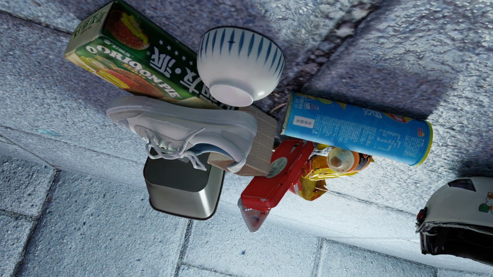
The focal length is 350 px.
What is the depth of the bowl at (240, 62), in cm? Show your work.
Opposite edges: (197, 65), (284, 65)
Physical size across the view ≈ 11.5 cm
Size in pixels = 284 − 197 = 87 px
Distance from the camera = focal length × physical size ÷ size in pixels = 350 × 11.5 ÷ 87 = 46.3 cm
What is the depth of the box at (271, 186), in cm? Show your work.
Opposite edges: (310, 141), (245, 223)
Physical size across the view ≈ 20.7 cm
Size in pixels = √((310 − 245)² + (223 − 141)²) = 105 px
Distance from the camera = focal length × physical size ÷ size in pixels = 350 × 20.7 ÷ 105 = 69.0 cm
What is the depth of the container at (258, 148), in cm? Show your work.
Opposite edges: (258, 108), (234, 173)
Physical size across the view ≈ 12.9 cm
Size in pixels = √((258 − 234)² + (173 − 108)²) = 69 px
Distance from the camera = focal length × physical size ÷ size in pixels = 350 × 12.9 ÷ 69 = 65.4 cm
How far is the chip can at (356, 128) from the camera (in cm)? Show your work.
Opposite edges: (286, 111), (430, 146)
Physical size across the view ≈ 22.6 cm
Size in pixels = √((430 − 286)² + (146 − 111)²) = 148 px
Distance from the camera = focal length × physical size ÷ size in pixels = 350 × 22.6 ÷ 148 = 53.4 cm
